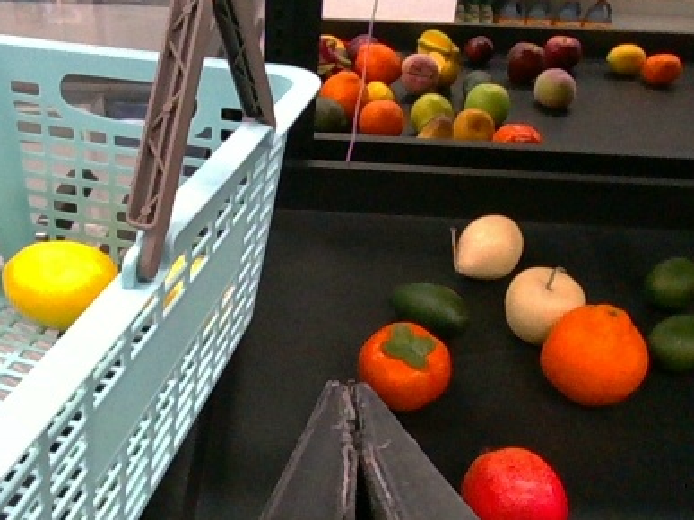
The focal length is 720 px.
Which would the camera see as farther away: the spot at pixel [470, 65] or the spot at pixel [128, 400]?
The spot at pixel [470, 65].
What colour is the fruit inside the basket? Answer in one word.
Yellow
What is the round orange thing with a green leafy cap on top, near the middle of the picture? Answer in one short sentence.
It is a persimmon.
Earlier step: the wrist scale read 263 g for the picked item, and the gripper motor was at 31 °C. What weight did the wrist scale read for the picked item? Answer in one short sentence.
The wrist scale read 263 g.
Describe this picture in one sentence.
A gripper points at assorted fruit spread on a dark surface, with a light blue plastic basket on the left and more fruit on a shelf behind.
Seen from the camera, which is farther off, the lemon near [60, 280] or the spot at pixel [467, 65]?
Probably the spot at pixel [467, 65].
